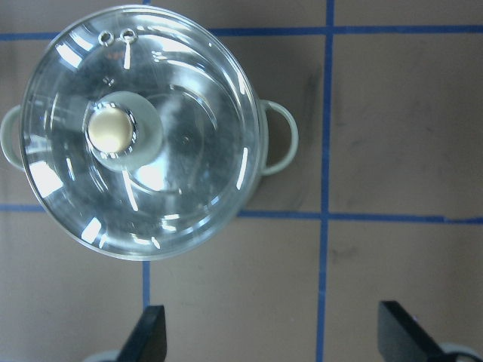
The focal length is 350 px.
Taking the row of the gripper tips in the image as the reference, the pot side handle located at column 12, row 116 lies above it.
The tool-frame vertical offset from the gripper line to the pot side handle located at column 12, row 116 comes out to 0.110 metres up.
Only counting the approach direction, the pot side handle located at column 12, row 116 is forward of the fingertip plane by 0.247 metres.
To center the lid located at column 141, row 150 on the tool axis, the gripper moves 0.094 metres left and 0.072 metres up.
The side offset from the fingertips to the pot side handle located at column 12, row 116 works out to 0.276 metres left.
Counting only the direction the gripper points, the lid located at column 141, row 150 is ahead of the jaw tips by 0.127 metres.
